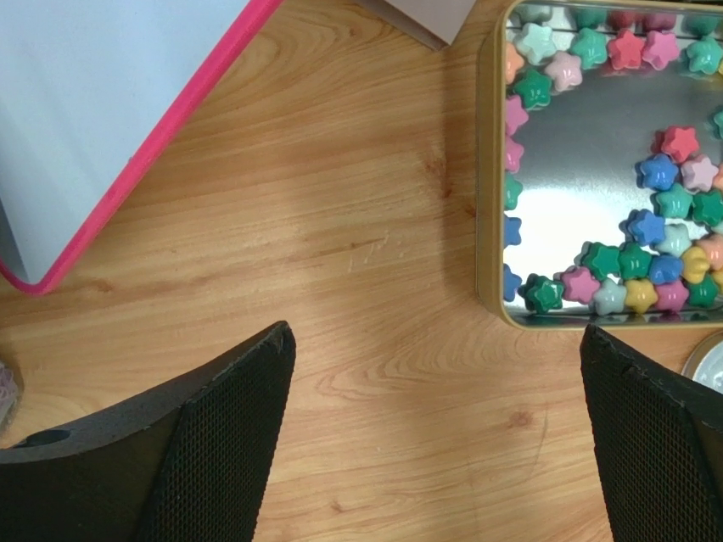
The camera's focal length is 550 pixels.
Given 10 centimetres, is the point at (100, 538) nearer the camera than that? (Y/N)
Y
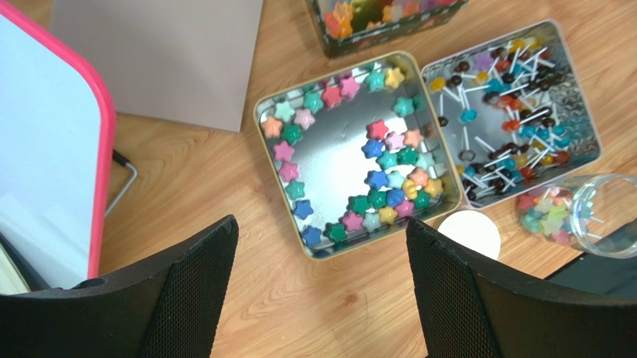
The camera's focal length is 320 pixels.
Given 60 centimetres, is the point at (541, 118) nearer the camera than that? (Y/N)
Y
